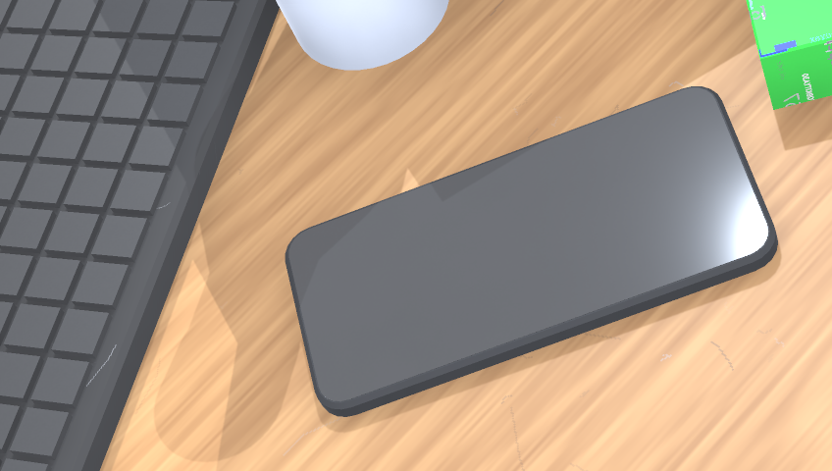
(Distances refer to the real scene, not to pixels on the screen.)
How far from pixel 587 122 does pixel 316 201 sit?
0.318ft

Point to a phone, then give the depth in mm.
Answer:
(527, 250), 673 mm

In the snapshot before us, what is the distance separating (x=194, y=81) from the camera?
749 mm

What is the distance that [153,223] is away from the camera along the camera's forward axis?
2.359ft

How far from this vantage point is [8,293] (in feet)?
2.351

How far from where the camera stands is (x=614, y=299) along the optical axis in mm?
653

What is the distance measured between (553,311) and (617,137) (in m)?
0.068

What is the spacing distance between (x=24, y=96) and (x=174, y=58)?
0.194 feet

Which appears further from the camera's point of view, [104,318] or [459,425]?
[104,318]

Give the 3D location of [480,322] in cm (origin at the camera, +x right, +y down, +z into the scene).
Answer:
(2.0, 2.8, 66.3)

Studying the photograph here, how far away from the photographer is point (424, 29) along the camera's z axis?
0.744 meters

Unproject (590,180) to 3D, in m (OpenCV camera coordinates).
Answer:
(0.057, -0.018, 0.682)

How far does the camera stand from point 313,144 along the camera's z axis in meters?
0.736

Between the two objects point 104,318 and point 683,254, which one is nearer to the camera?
point 683,254

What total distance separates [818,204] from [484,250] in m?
0.108

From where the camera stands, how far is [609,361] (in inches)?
25.63

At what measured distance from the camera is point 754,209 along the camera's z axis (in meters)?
0.657
